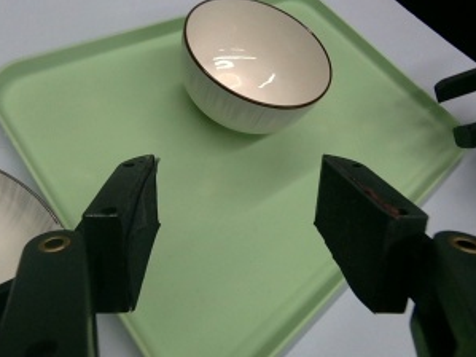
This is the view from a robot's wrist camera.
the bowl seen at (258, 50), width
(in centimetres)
11.3
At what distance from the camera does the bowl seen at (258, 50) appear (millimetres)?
300
